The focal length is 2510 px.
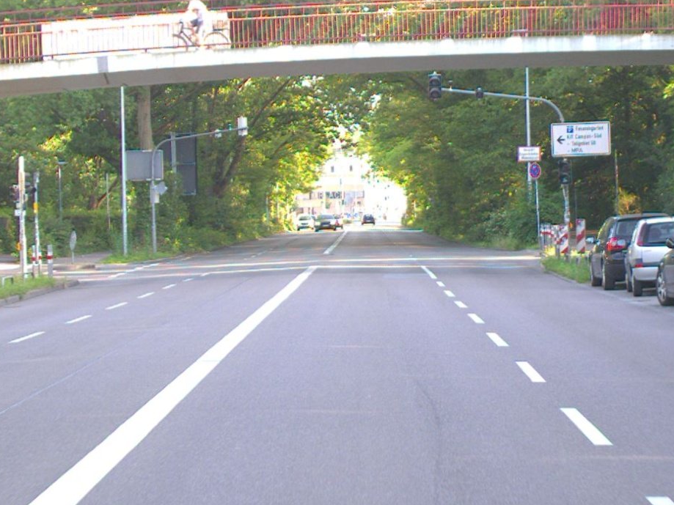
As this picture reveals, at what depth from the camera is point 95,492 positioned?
13526 mm

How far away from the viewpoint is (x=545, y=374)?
2308 cm

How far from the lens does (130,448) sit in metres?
16.0

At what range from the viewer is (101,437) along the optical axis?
16.7 meters

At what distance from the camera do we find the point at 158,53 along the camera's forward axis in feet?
208

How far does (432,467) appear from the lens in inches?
585
